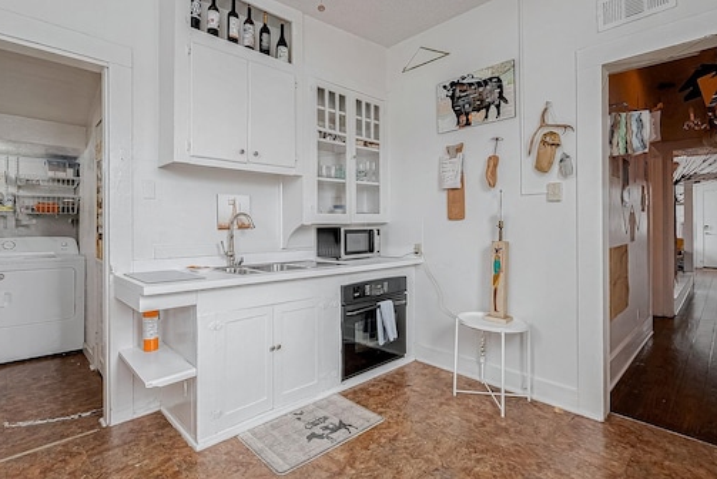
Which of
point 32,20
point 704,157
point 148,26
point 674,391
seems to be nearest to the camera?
point 32,20

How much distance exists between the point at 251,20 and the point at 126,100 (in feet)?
3.39

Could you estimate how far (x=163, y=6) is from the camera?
7.57ft

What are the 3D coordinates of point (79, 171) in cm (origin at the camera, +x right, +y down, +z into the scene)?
(-308, -75, 403)

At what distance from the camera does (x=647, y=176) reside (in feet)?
14.5

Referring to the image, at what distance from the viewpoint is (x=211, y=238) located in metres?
2.73

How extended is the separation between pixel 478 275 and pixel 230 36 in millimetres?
2446

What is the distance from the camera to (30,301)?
11.0ft

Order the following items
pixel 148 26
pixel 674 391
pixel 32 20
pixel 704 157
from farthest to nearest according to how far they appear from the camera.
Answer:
pixel 704 157
pixel 674 391
pixel 148 26
pixel 32 20

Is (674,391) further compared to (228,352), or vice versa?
(674,391)

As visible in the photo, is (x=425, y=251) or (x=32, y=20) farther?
(x=425, y=251)

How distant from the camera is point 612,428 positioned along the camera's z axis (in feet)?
7.78

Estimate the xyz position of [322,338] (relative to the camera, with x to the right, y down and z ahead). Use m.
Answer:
(-0.25, 0.66, 2.65)

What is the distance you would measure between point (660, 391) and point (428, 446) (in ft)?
6.12

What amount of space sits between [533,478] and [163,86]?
2937 mm

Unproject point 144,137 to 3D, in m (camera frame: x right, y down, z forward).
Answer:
(-1.37, -0.66, 2.35)

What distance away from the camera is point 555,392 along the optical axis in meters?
2.66

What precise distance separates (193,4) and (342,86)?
1.27 m

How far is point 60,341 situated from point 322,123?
3.16 meters

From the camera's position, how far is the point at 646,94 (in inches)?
173

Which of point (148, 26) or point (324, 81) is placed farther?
point (324, 81)

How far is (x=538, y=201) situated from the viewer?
2664 millimetres

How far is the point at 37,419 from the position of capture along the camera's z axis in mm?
2357
